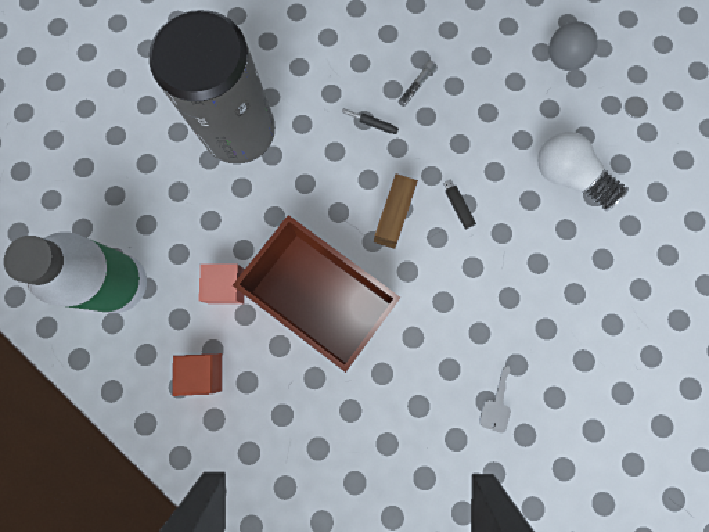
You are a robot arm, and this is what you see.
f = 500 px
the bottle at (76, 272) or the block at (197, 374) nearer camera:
The bottle.
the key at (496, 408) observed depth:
40.7 centimetres.
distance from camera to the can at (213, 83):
32.6 centimetres.
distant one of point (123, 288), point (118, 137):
Point (118, 137).
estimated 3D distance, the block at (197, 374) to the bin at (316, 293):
11.4 centimetres.
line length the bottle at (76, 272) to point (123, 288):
5.7 centimetres.
